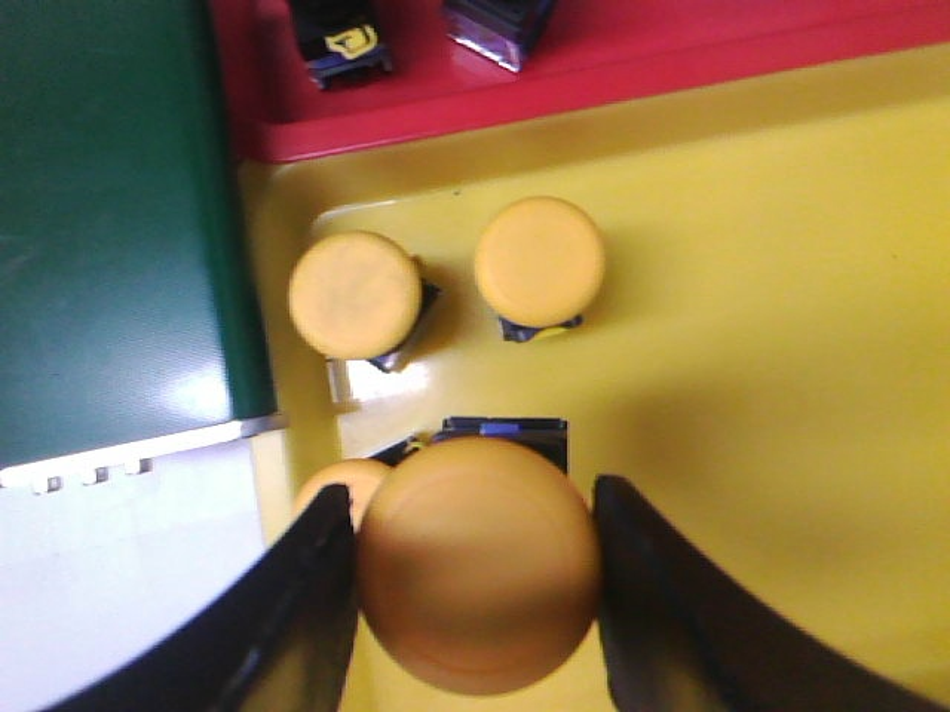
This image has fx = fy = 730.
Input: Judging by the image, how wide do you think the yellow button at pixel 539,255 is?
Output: About 3.8 cm.
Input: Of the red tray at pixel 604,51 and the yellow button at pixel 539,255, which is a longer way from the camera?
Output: The red tray.
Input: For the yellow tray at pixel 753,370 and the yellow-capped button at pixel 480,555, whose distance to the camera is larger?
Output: The yellow tray.
